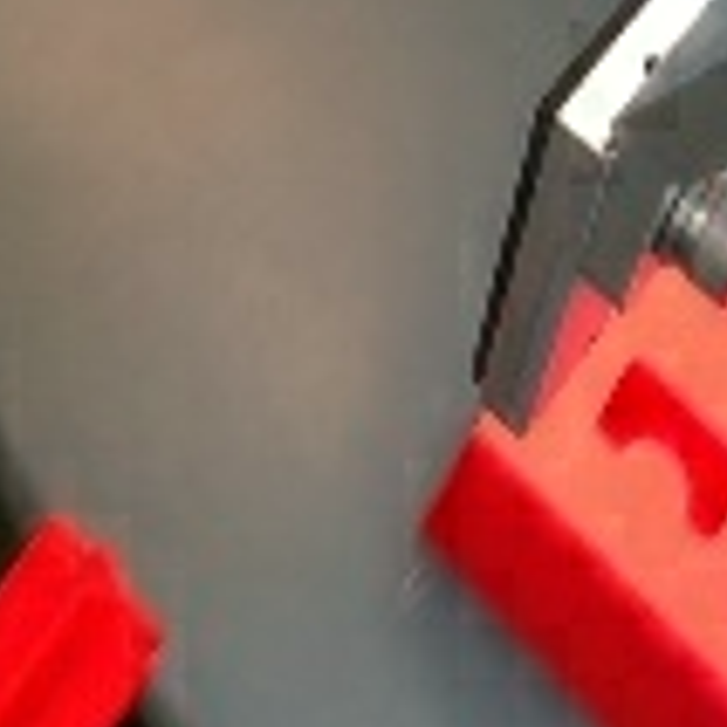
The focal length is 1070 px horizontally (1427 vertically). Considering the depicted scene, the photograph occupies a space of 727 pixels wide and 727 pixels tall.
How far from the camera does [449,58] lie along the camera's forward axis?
454 millimetres

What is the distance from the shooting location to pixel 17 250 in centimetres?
35.3

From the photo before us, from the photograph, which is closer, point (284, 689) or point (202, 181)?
point (284, 689)

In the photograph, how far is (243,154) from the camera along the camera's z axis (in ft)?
1.31

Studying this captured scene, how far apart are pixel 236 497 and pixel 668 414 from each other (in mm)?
137

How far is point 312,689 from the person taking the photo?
1.062 ft

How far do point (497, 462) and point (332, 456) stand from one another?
0.205 ft

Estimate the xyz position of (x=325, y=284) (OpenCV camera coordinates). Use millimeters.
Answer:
(-14, -22, 387)

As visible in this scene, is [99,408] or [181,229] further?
[181,229]

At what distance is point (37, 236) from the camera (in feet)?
1.17

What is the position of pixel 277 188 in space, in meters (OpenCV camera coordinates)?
(-0.033, -0.049, 0.398)

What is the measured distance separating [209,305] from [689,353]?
15.6 centimetres

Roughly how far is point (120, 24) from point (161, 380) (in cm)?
12.3

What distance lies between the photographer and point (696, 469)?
351mm

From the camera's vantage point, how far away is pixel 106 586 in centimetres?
22.9

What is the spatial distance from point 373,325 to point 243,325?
0.05 m

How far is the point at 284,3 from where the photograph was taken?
17.29 inches

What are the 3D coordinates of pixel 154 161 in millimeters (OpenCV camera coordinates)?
(-77, -56, 385)

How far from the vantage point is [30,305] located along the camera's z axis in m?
0.35

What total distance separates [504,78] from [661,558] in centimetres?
19.5

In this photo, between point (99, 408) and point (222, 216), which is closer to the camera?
point (99, 408)
